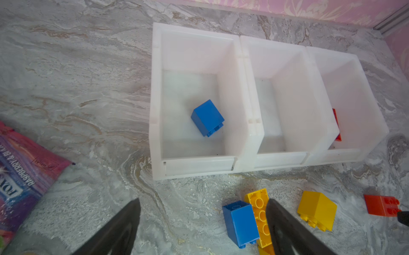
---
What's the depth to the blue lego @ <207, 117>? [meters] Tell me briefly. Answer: Approximately 0.21 meters.
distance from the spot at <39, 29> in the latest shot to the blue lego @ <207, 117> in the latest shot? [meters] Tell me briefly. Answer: Close to 0.30 meters.
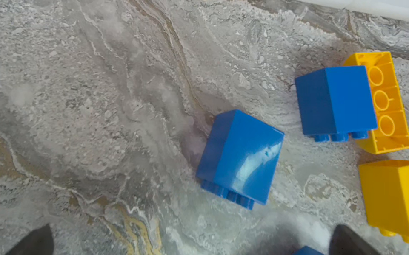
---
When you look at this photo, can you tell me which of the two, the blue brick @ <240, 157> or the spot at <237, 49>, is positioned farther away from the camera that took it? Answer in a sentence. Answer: The spot at <237, 49> is more distant.
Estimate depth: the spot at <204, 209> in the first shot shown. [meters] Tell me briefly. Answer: Roughly 0.21 meters.
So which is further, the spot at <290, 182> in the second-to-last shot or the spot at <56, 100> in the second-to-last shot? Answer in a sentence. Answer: That would be the spot at <290, 182> in the second-to-last shot.
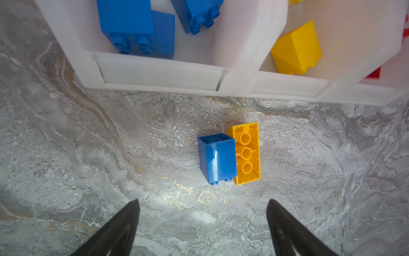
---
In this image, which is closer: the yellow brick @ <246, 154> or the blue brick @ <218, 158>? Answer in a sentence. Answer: The blue brick sits closer.
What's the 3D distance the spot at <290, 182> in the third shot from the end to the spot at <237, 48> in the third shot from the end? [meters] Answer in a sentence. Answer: I get 0.23 meters.
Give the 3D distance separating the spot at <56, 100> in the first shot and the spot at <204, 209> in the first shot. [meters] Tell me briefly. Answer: Roughly 0.26 meters.
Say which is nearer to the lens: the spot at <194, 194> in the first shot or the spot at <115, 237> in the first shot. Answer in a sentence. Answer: The spot at <115, 237> in the first shot sits closer.
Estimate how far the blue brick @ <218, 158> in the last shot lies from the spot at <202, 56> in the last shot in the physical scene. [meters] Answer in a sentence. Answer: It comes to 0.10 meters.
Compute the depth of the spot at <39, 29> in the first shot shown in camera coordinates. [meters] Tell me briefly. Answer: 0.22 meters, roughly.
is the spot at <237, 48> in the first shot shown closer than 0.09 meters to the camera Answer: no
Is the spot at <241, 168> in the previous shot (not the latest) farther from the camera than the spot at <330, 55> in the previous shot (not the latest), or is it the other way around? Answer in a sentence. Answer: The spot at <330, 55> in the previous shot (not the latest) lies farther out.
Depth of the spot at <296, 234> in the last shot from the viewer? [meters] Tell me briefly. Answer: Around 0.07 meters.
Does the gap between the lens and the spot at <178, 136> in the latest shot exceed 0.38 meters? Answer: no
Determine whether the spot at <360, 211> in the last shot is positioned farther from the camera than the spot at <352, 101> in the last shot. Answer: yes
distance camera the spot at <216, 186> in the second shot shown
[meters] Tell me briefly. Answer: Depth: 0.16 meters.
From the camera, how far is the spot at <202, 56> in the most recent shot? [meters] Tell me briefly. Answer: 0.15 meters.
